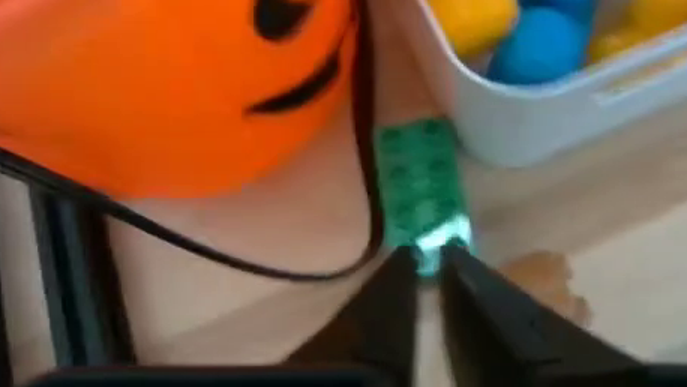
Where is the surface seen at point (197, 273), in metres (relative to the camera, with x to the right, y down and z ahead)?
(-0.063, 0.035, 0.217)

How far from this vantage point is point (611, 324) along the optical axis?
0.18 m

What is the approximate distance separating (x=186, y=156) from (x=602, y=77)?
0.435 ft

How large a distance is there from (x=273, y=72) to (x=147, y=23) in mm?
49

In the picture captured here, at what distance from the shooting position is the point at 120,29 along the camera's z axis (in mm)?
108

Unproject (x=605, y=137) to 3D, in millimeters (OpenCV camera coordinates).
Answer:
(112, -24, 198)

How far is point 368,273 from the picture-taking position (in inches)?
7.93

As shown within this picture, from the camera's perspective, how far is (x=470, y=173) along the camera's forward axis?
0.20m

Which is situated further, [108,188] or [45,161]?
[108,188]

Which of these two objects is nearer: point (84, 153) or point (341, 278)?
point (84, 153)

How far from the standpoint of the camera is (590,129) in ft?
0.62

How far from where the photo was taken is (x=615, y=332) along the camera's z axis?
0.574ft

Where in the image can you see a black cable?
(246, 264)

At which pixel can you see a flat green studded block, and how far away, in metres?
[417, 183], 0.189 metres

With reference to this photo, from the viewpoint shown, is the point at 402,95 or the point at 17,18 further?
the point at 402,95

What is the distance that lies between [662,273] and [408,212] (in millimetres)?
101

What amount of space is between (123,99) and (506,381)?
113mm

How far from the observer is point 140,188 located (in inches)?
7.48

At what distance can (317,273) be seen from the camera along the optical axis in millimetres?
206
